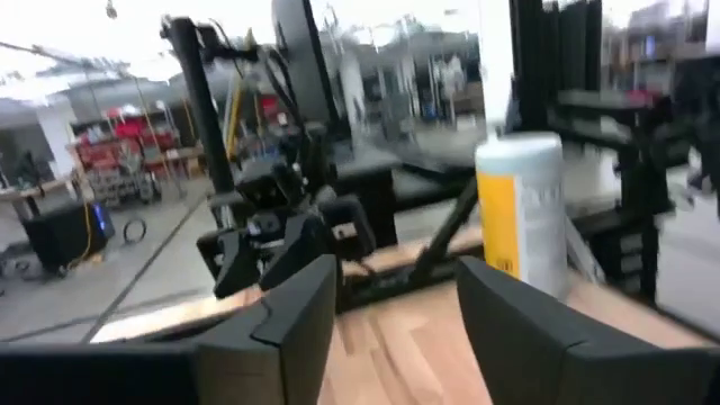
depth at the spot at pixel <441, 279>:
58.7 cm
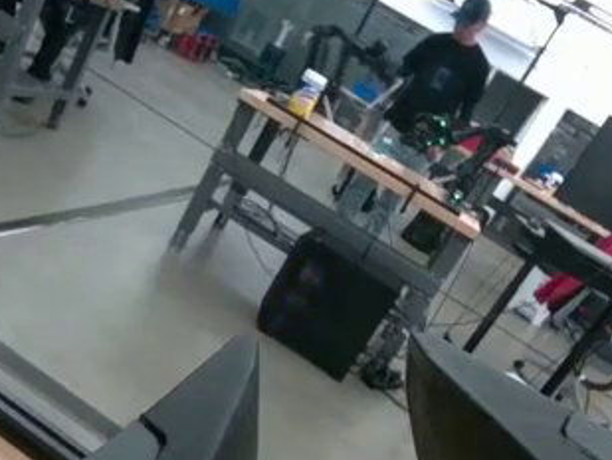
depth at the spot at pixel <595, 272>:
326.8 cm
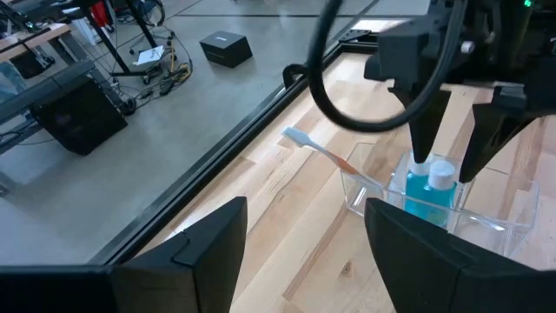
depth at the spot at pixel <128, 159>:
219.9 cm
